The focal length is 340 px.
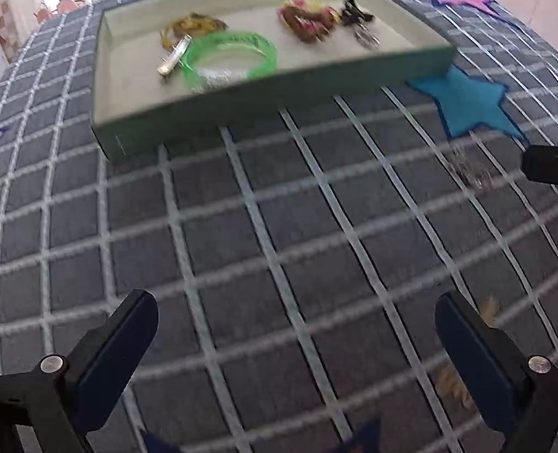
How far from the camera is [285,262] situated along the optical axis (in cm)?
16.6

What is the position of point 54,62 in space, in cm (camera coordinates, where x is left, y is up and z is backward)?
(24.4, 16.7, -27.0)

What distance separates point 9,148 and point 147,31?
0.179m

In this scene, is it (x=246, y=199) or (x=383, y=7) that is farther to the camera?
(x=383, y=7)

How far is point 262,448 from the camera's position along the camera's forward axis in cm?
12.1

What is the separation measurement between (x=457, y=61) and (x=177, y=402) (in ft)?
1.165

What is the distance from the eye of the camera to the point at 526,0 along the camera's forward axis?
1.047m

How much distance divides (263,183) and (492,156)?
166mm

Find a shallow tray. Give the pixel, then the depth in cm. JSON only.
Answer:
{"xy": [271, 91], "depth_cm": 20.1}

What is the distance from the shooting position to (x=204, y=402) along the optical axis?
13.1 cm

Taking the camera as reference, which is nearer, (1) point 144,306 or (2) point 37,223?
(1) point 144,306

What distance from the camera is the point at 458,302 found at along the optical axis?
0.300ft

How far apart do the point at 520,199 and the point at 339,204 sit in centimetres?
13.0

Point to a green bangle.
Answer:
(233, 55)

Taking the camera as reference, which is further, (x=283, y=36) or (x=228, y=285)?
(x=283, y=36)

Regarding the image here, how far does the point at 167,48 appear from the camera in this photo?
0.261 metres

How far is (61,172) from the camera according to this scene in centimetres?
19.5

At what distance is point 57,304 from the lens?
150mm

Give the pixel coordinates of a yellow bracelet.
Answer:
(192, 26)

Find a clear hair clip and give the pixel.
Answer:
(470,167)

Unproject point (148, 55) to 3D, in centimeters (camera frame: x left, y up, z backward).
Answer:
(12.1, 15.1, -25.8)
